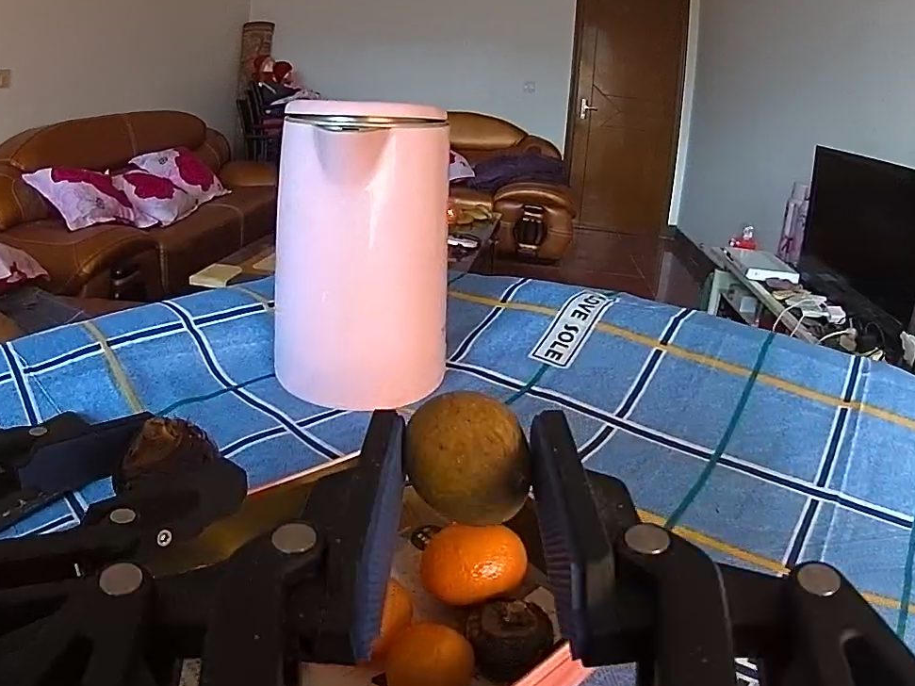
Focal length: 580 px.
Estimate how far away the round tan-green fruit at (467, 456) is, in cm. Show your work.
Physical size ≈ 2.7 cm
Opposite edges: (467, 391), (467, 524)
Size in the image = 524 - 391 = 133 px
Depth = focal length × physical size / size in the image = 580 × 2.7 / 133 = 11.8 cm
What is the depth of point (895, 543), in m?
0.256
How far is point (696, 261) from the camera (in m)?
3.587
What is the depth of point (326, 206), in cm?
37.0
